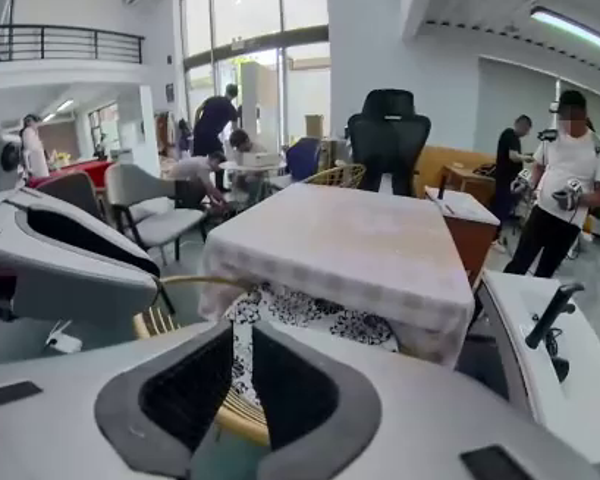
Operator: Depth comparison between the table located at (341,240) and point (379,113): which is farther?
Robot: Point (379,113) sits farther back.
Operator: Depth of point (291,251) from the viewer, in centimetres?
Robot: About 52.3 cm from the camera.
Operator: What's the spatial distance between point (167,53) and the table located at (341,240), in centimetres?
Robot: Best guess: 606.4 cm.
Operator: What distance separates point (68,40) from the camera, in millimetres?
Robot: 1695 mm or so.
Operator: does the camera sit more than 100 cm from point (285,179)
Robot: Yes.
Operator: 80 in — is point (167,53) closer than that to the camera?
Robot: No.
